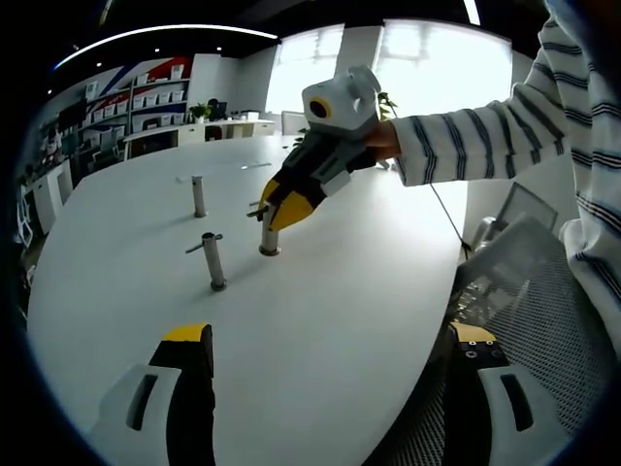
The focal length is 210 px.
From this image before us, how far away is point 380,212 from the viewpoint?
0.43 metres

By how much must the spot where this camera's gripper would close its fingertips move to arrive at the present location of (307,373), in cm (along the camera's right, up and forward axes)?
(-1.8, -5.4, 2.5)

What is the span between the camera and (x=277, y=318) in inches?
7.11

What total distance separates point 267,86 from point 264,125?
1.52 metres

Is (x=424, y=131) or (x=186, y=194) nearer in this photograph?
(x=424, y=131)

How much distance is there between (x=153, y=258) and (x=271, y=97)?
4.39 meters

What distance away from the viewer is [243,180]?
1.501ft

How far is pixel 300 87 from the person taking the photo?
114.60 inches

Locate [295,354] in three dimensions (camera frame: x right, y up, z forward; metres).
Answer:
(-0.025, -0.101, 0.153)

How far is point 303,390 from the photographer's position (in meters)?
0.13

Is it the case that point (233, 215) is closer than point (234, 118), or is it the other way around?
point (233, 215)

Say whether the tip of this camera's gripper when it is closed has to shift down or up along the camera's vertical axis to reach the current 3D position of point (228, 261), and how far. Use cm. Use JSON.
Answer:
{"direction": "up", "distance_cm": 2.8}

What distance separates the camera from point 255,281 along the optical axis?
0.703 ft

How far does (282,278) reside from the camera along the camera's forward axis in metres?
0.23

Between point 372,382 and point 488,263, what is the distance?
258mm

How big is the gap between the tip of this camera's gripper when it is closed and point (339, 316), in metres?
0.08

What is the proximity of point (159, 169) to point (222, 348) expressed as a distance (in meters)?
0.64

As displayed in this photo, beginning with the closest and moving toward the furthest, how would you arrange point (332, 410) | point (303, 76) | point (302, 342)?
point (332, 410) < point (302, 342) < point (303, 76)

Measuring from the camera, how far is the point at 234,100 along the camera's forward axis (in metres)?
4.16

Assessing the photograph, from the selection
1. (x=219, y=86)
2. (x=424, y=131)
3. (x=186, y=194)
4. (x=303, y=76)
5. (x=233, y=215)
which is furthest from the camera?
(x=219, y=86)

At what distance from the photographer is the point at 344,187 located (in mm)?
521

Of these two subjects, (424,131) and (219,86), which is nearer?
(424,131)

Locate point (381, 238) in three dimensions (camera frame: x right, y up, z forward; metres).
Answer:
(0.097, -0.003, 0.337)

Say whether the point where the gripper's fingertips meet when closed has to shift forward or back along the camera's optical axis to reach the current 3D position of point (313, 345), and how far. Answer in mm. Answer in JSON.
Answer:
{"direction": "forward", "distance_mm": 49}

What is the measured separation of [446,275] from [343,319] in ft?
0.65

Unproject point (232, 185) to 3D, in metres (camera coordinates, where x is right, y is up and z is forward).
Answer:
(-0.209, 0.115, 0.422)

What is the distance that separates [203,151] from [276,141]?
17.95 inches
